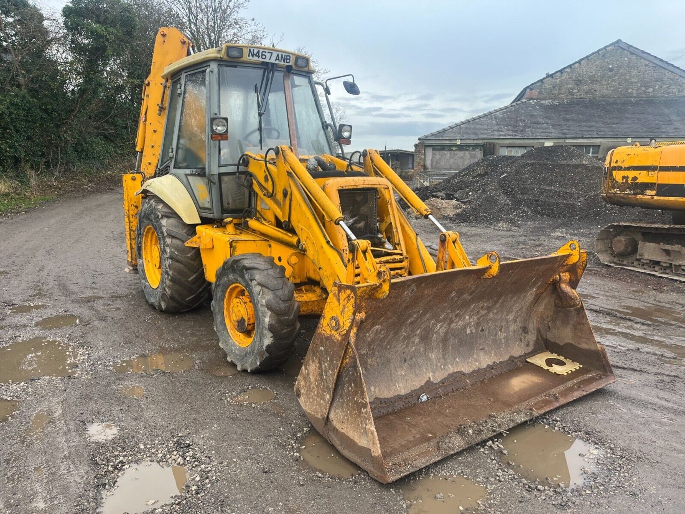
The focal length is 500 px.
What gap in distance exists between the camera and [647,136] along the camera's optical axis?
70.9 feet

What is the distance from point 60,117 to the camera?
1775 cm

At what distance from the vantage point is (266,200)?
4.60 metres

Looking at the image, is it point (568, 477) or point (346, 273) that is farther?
point (346, 273)

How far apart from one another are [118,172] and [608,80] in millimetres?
25007

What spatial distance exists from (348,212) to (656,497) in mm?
2860

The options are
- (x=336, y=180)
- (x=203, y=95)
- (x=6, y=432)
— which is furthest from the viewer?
(x=203, y=95)

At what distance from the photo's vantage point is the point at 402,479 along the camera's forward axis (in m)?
2.94

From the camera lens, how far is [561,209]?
1509 cm

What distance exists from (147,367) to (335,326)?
223 centimetres

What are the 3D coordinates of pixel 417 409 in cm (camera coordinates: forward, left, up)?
(350, -52, -107)

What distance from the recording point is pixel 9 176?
51.0ft

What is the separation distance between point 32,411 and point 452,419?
3.02 meters

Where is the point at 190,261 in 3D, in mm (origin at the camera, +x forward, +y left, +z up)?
(5266, 1601, -51)

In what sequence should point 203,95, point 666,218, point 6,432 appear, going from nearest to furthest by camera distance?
point 6,432
point 203,95
point 666,218

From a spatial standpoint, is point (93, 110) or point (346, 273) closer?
point (346, 273)

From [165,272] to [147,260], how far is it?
3.15 feet

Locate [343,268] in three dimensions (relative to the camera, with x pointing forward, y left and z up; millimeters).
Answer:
(3736, -9, -87)

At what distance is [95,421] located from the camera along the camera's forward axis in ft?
11.5

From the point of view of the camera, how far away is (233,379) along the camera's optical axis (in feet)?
13.7

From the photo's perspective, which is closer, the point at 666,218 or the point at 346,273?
the point at 346,273

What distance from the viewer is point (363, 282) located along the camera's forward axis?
12.2ft

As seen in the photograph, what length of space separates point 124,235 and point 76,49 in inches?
425
